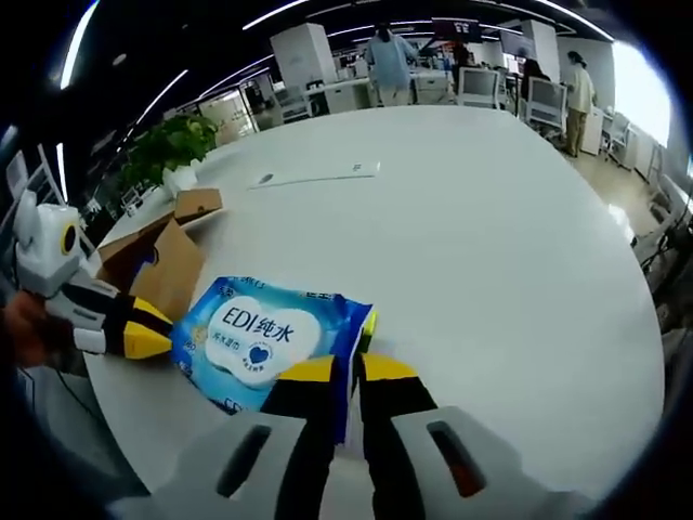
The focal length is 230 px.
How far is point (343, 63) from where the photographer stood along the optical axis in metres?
3.99

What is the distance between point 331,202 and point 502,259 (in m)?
0.24

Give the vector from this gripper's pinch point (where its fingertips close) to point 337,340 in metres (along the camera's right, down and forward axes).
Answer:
(-0.018, 0.000, 0.016)

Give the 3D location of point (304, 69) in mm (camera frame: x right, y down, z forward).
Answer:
(-939, -4119, 3737)

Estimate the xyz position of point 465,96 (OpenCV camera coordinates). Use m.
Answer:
(1.103, -1.492, 1.539)

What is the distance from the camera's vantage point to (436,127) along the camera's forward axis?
0.49 meters

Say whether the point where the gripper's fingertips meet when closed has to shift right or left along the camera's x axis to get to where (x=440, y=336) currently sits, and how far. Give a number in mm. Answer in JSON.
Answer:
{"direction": "right", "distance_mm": 64}

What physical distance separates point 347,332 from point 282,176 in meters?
0.41

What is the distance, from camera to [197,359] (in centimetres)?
15.1

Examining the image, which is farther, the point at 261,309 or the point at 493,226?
the point at 493,226

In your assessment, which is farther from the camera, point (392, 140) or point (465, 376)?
point (392, 140)

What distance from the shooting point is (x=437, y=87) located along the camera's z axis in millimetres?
1914

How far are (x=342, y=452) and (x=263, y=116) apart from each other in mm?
5601

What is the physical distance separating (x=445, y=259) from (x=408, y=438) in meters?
0.19

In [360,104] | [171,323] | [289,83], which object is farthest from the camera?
[289,83]

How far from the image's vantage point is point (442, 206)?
0.27m

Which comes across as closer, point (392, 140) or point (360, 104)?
point (392, 140)

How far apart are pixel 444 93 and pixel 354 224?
8.767ft

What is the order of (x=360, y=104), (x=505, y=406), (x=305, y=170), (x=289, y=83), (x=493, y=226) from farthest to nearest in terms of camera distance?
(x=289, y=83) > (x=360, y=104) > (x=305, y=170) > (x=493, y=226) > (x=505, y=406)

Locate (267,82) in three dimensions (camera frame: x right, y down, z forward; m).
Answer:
(-1.942, -4.245, 4.149)

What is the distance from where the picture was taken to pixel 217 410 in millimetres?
152

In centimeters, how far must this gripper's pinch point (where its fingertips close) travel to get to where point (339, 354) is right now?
1.8

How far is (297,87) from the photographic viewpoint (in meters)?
2.49

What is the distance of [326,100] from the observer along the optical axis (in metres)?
2.55

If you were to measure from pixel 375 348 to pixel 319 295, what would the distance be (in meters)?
0.06

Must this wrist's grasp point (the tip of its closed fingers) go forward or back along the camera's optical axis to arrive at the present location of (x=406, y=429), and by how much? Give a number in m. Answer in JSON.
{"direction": "back", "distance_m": 0.077}

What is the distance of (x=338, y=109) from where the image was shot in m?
2.61
